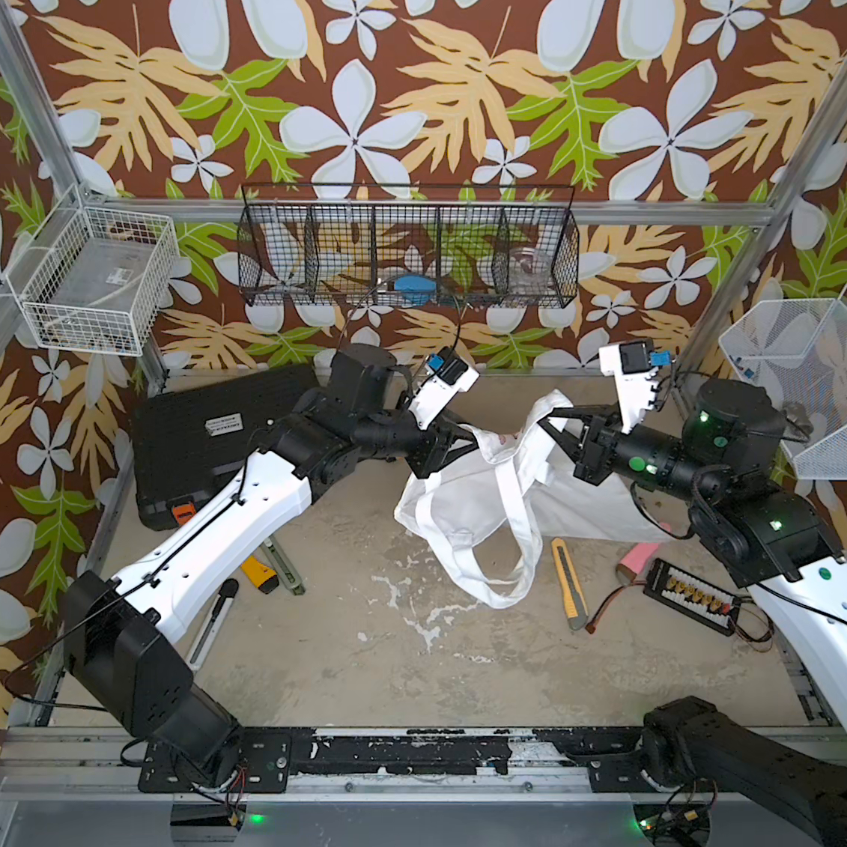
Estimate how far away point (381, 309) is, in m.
1.148
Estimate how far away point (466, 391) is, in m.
0.634
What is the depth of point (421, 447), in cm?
64.3
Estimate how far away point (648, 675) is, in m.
0.835
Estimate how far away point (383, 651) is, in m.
0.857
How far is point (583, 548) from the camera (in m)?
0.967
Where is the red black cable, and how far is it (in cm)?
(609, 596), 90.9 cm
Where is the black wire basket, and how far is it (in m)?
(478, 246), 0.993 m
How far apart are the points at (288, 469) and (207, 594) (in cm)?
13.0
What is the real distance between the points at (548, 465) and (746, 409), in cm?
21.7
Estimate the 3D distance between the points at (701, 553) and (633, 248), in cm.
56.7
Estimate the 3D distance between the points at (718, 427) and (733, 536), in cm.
9.3
